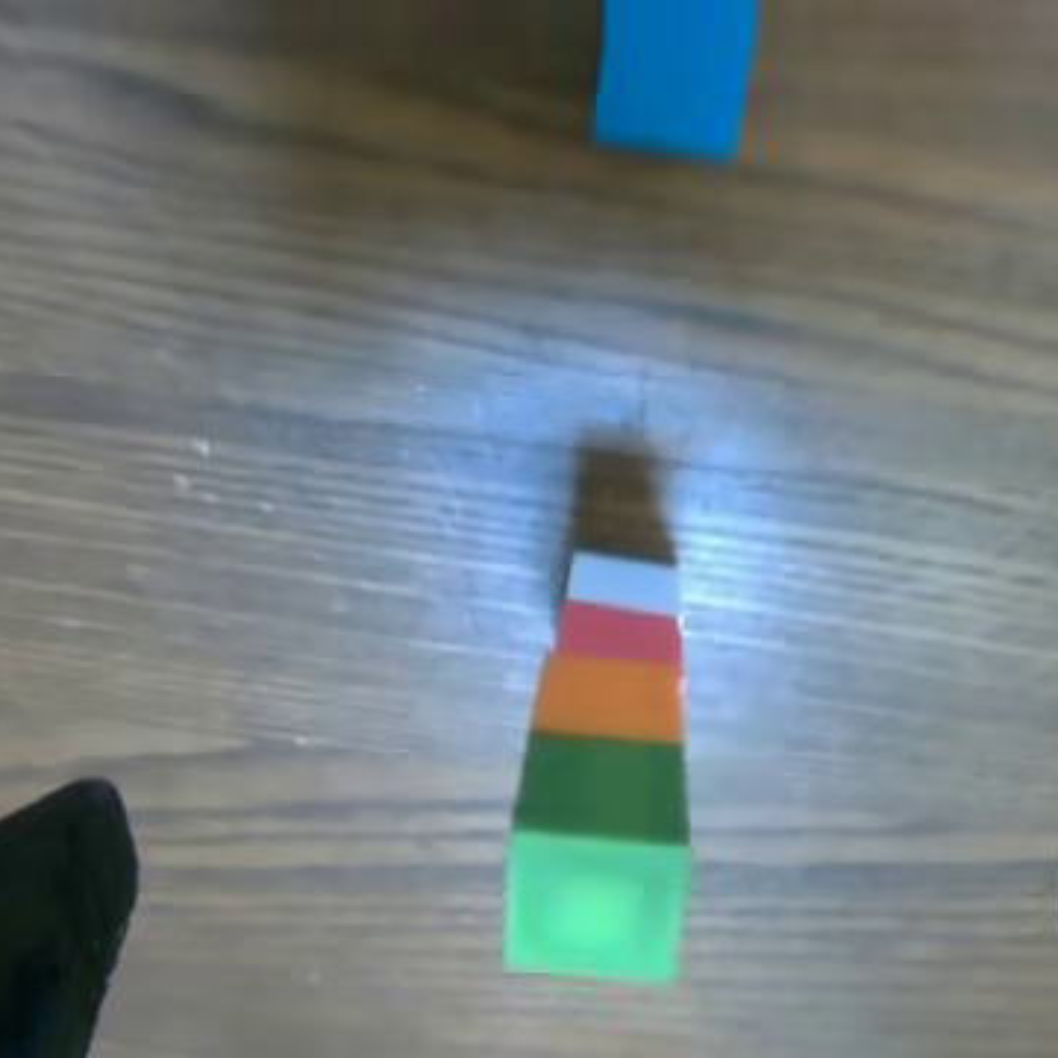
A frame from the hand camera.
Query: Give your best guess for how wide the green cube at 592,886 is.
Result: 0.026 metres.
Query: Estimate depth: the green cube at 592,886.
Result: 0.137 metres.
